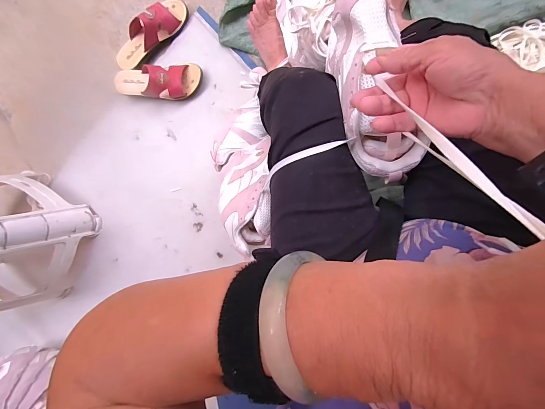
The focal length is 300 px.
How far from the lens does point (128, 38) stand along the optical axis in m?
0.783

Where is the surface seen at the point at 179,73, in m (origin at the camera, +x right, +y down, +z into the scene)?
(-0.229, -0.326, 0.737)

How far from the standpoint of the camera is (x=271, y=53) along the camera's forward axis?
0.653 meters

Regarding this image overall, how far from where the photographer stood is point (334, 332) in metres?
0.115

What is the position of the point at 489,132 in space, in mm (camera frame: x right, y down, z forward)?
(162, -53, 212)

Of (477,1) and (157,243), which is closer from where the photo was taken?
(477,1)

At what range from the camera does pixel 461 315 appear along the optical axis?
3.95 inches

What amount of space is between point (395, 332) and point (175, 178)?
76.8cm

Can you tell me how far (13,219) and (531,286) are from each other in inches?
35.31

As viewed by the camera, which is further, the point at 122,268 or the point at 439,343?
the point at 122,268

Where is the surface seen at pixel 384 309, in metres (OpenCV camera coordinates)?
(0.043, 0.040, 0.113)

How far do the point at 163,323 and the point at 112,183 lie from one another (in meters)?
0.818

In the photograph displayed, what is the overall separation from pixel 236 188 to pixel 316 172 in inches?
8.52

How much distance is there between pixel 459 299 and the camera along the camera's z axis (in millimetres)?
105

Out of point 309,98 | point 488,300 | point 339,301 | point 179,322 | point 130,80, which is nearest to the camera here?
point 488,300

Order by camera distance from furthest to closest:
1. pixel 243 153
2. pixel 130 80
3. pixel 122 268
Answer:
pixel 122 268, pixel 130 80, pixel 243 153

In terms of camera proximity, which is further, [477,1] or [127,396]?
[477,1]

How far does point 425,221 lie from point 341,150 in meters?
0.127

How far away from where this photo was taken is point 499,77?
191mm

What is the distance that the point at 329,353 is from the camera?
115 mm

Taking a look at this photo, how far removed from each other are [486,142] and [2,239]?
87.1 centimetres

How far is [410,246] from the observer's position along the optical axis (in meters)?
0.313

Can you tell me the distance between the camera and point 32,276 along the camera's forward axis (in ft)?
3.190
